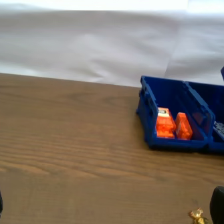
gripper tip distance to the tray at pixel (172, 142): 31.4 centimetres
